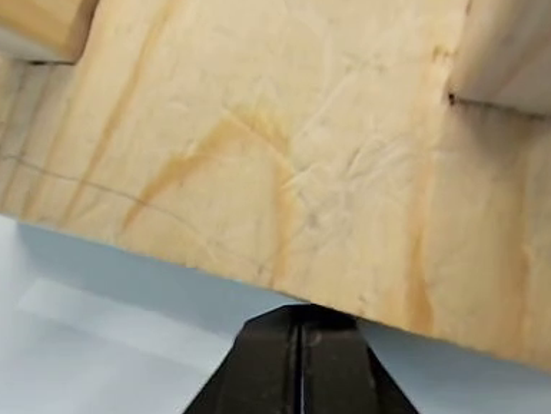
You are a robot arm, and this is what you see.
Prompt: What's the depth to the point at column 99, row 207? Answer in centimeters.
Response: Looks like 10.5cm.

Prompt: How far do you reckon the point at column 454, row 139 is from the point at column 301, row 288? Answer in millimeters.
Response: Somewhere around 38mm.

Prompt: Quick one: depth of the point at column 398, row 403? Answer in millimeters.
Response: The camera is 61mm from the point at column 398, row 403.

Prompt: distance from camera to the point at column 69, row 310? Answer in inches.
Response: Looks like 4.8in.

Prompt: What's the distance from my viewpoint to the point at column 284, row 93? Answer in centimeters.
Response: That's 9.1cm.

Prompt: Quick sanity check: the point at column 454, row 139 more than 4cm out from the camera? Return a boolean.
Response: true

